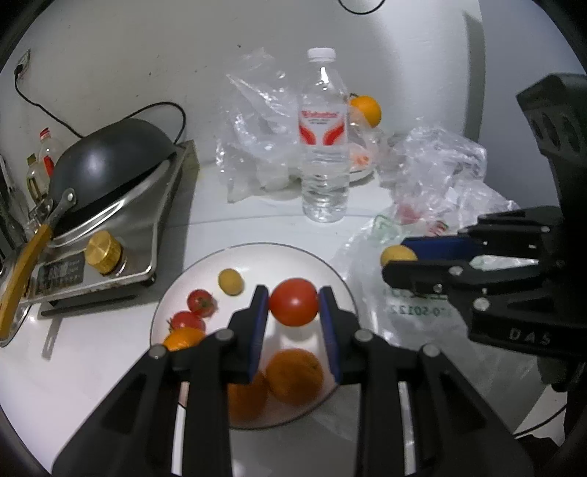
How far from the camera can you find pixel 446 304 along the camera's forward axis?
187mm

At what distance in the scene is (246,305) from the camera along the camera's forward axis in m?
0.206

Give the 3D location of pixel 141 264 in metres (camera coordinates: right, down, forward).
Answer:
(-0.139, 0.025, 0.174)

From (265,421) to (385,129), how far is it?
734 millimetres

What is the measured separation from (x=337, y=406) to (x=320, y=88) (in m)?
0.297

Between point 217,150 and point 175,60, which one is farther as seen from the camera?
point 175,60

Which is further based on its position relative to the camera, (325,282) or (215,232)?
(215,232)

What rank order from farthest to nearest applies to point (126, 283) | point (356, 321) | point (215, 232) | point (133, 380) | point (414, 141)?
point (215, 232) > point (414, 141) > point (126, 283) > point (356, 321) > point (133, 380)

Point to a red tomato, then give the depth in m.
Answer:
[294, 302], 0.111 m

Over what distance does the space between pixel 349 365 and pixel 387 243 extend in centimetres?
20.5

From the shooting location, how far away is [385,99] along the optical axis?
0.534 metres

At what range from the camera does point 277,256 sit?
0.742 feet

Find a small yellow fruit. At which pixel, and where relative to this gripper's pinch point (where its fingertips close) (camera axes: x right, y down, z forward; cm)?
(230, 281), offset (-5.8, 0.8, 7.5)

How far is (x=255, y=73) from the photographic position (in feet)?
0.988

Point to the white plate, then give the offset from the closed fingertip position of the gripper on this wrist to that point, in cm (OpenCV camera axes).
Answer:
[323, 268], offset (2.9, -0.6, 7.3)

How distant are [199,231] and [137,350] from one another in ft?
0.632

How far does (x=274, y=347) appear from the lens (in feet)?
0.561

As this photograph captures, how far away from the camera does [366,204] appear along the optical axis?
0.336 metres

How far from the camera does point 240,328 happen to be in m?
0.086

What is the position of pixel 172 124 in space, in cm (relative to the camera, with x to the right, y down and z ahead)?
(-29.9, -28.2, 45.2)
